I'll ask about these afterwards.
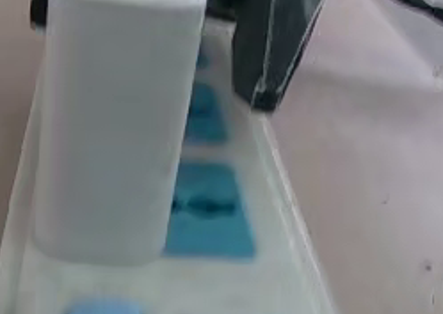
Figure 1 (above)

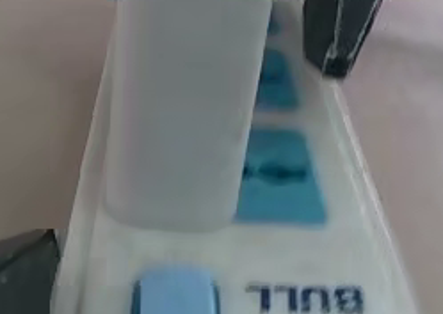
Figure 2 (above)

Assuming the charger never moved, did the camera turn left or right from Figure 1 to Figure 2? left
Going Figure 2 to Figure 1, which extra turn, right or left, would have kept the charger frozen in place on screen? left
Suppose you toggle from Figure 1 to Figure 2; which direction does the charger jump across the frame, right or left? right
